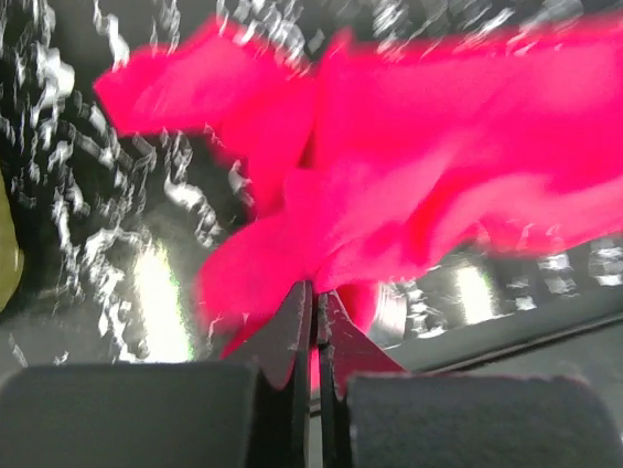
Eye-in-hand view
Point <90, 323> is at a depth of 35.8 cm.
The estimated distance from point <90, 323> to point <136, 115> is 17.5 cm.
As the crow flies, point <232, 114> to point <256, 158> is 4.2 cm.
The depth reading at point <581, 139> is 40.0 cm.
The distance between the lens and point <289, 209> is 34.5 cm.
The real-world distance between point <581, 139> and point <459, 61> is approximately 13.9 cm.
